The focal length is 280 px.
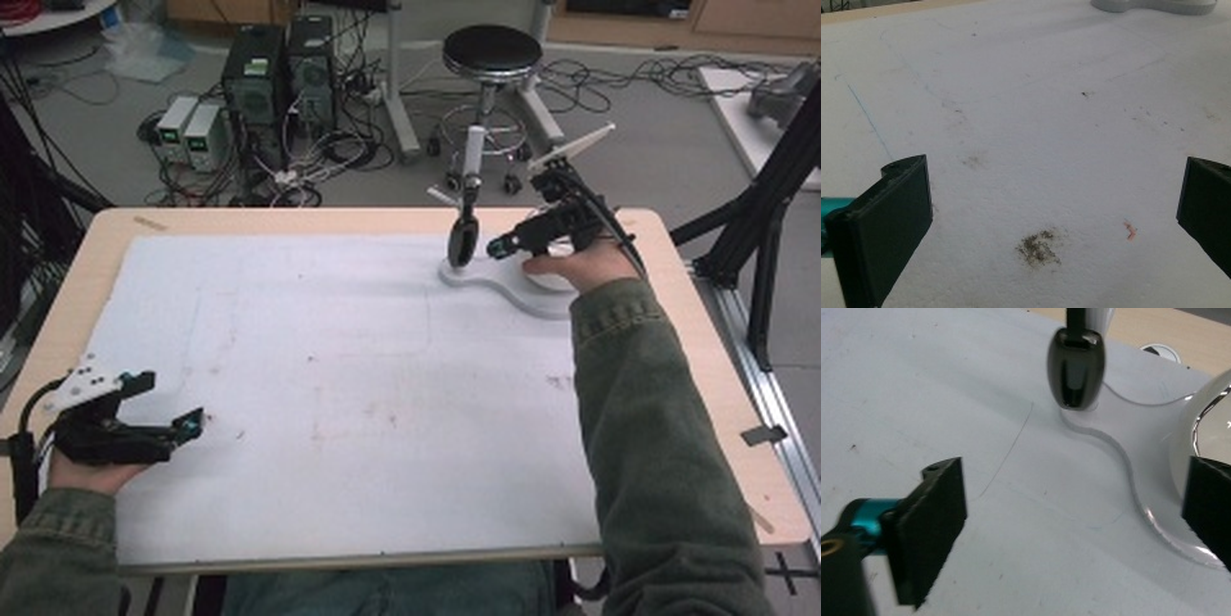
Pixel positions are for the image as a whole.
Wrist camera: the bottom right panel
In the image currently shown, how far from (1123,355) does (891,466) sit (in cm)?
28.1

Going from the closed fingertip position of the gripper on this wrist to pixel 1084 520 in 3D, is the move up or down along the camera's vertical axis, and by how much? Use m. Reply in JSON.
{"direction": "down", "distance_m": 0.049}

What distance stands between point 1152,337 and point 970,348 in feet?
0.709

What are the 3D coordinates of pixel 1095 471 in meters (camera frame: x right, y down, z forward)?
(0.070, 0.010, 0.273)

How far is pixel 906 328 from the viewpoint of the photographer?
368 mm

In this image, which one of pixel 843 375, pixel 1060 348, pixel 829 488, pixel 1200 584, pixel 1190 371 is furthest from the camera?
pixel 843 375

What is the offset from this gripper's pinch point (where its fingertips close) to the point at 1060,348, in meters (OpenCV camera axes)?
(0.007, -0.083, 0.075)

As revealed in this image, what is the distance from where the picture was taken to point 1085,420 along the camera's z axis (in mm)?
277

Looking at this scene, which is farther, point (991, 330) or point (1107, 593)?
point (991, 330)

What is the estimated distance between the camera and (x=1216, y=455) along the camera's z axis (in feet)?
0.784

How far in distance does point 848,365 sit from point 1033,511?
0.996 ft

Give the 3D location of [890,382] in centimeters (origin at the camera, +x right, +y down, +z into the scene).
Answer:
(-16.2, -9.5, 34.7)

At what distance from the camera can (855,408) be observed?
13.58 inches

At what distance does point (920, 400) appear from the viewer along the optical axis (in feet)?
1.090

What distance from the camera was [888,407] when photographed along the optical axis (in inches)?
13.28

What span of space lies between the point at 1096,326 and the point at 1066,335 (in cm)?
2.1

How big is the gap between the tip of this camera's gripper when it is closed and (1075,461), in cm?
17.2

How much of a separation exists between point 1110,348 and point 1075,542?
0.693 ft

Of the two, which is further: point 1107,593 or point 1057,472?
point 1057,472

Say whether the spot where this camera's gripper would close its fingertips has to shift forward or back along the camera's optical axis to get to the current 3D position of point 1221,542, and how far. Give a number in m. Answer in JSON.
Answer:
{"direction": "back", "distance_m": 0.030}

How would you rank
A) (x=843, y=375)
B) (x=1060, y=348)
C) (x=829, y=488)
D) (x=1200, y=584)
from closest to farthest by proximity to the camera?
1. (x=1060, y=348)
2. (x=1200, y=584)
3. (x=829, y=488)
4. (x=843, y=375)

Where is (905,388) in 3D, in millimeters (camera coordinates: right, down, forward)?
(-143, -88, 341)

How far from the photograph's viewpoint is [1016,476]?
11.26 inches

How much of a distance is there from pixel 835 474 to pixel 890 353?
0.160 meters

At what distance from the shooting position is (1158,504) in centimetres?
24.1

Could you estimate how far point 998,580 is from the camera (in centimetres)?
25.8

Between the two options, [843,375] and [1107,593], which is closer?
[1107,593]
